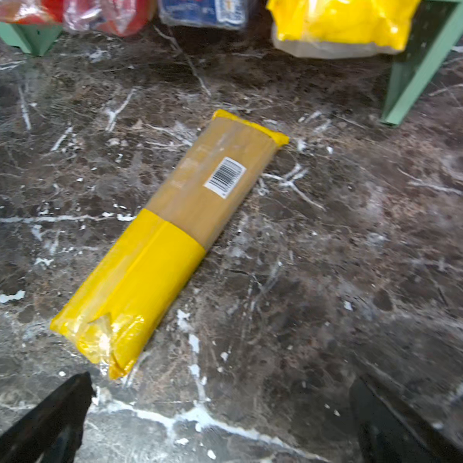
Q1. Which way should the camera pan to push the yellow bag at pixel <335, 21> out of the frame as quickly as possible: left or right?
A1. Left.

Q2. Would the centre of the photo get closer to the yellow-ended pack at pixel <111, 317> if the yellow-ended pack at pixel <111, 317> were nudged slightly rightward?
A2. Yes.

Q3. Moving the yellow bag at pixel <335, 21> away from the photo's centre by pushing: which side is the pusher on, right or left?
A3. Left.

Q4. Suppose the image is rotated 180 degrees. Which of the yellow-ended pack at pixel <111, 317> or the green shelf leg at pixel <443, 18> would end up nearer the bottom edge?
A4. The green shelf leg.

